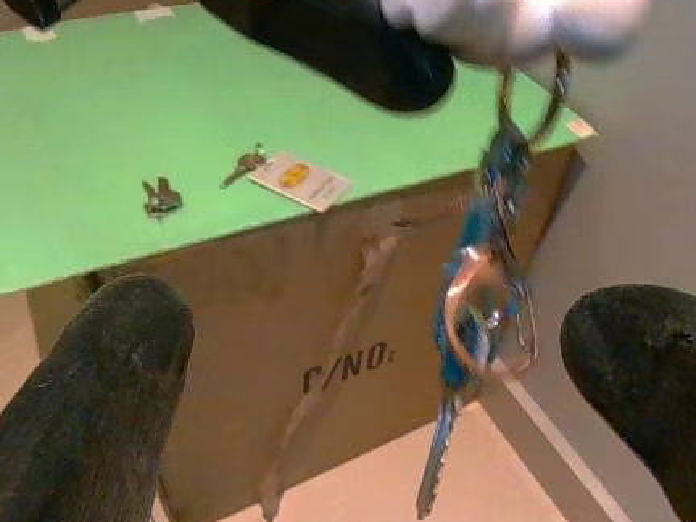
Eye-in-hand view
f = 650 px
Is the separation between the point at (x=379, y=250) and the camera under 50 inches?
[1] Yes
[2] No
1
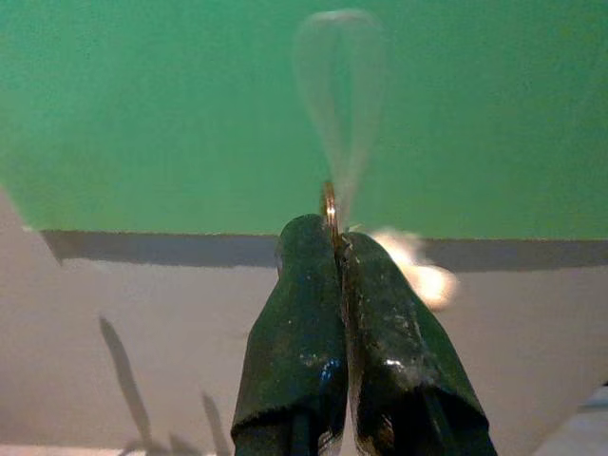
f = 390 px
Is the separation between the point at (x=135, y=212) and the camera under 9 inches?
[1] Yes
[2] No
2
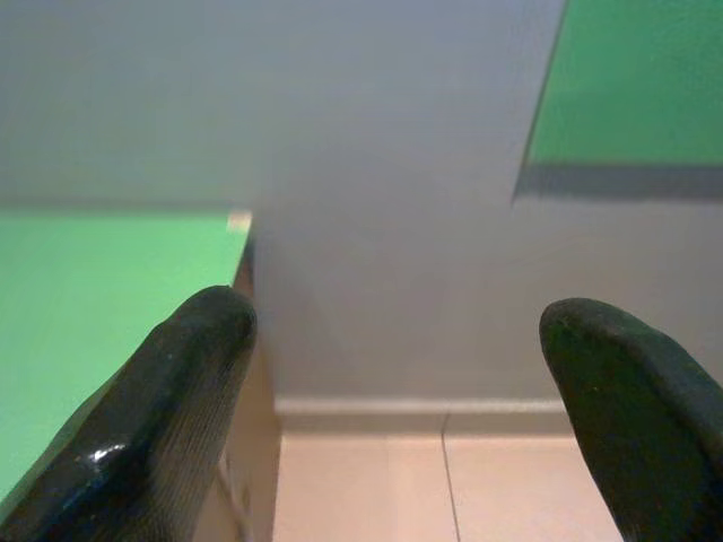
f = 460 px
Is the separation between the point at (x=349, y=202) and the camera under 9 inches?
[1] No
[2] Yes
1
